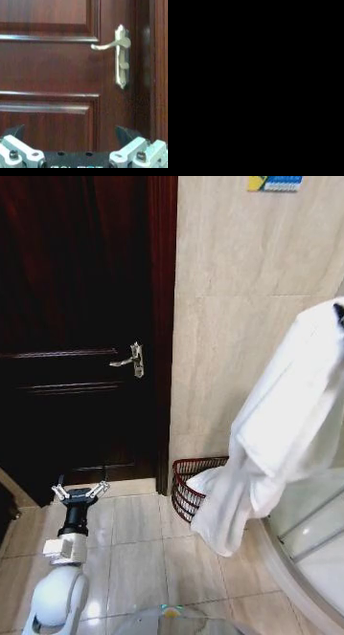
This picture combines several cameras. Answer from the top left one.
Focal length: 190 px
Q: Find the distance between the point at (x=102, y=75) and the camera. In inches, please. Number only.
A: 23.8
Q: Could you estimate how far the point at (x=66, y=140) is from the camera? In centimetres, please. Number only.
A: 59.3
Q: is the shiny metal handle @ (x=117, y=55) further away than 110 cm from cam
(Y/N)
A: N
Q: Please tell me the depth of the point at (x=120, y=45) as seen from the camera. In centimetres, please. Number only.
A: 58.1
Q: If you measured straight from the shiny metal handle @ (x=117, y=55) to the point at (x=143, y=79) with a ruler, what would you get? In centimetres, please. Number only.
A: 9.2
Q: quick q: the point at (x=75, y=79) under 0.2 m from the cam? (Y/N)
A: N
